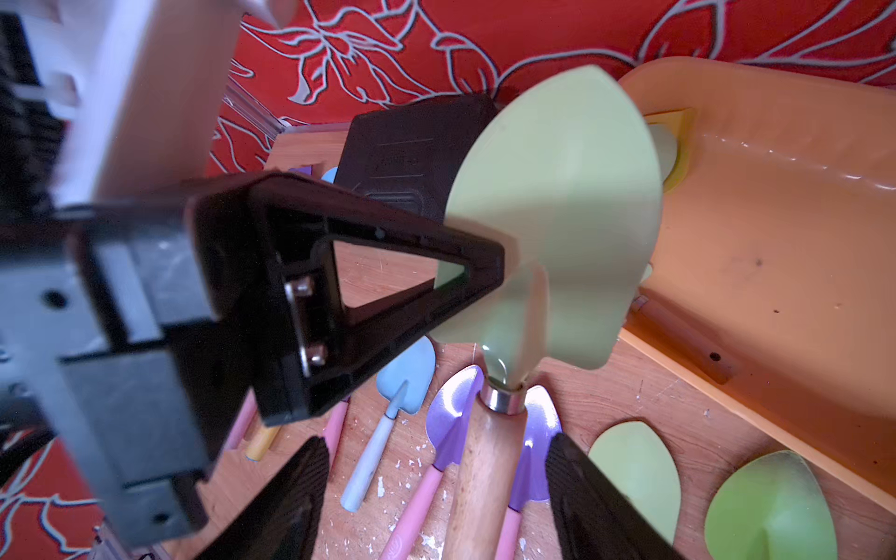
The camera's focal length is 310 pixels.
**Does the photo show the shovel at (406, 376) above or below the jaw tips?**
above

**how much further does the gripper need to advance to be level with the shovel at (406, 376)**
roughly 23.7 cm

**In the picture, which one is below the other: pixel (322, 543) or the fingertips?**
pixel (322, 543)

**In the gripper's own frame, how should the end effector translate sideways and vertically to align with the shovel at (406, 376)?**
4.3 cm left and 19.7 cm down

